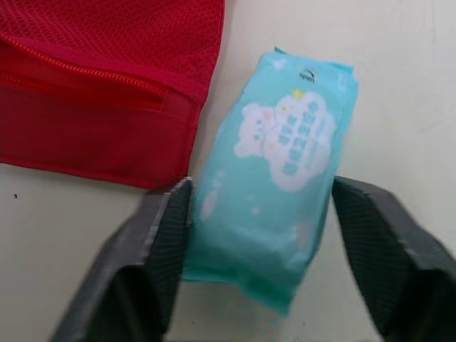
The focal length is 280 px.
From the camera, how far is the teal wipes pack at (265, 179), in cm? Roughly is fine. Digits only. 9
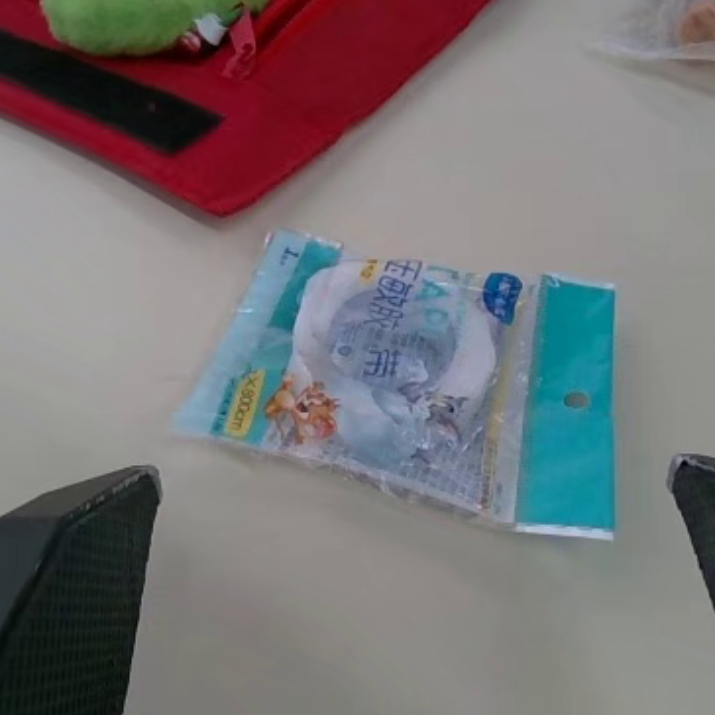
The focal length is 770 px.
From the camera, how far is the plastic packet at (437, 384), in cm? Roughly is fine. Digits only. 17
